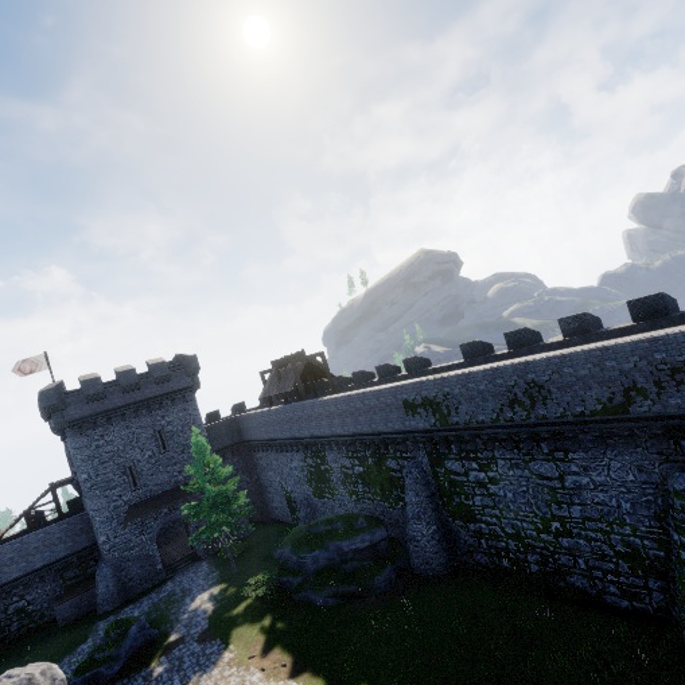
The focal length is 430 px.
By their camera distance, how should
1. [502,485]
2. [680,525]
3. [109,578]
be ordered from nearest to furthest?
[680,525] < [502,485] < [109,578]

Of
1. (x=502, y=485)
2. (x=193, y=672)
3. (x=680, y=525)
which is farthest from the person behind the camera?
(x=193, y=672)

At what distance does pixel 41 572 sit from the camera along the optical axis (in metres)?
33.5

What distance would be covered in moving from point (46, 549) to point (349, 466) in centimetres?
2480

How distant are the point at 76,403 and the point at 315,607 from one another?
78.4 feet

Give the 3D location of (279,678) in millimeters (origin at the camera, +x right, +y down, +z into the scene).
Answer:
(-2743, 14753, 18724)

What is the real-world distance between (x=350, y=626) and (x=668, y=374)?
17.8m

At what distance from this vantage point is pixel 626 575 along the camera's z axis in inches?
629

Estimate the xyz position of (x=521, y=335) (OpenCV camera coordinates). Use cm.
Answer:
(905, -28, 2142)

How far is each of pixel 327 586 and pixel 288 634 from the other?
298 cm

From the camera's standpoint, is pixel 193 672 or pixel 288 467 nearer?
pixel 193 672

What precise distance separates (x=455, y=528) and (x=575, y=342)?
11.5 meters

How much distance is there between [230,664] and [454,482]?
1393cm

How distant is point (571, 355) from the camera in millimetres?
15390

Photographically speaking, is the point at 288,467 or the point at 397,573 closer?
the point at 397,573

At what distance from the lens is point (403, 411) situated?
23280 mm

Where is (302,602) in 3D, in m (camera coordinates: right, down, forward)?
(-2.25, 14.69, 24.13)

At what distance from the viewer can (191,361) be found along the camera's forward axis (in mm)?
38877

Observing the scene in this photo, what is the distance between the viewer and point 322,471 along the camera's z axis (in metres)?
32.8

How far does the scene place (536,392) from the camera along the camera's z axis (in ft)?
55.1

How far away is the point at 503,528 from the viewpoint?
20.2m

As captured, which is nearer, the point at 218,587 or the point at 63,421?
the point at 218,587

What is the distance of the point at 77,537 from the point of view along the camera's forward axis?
3506 cm
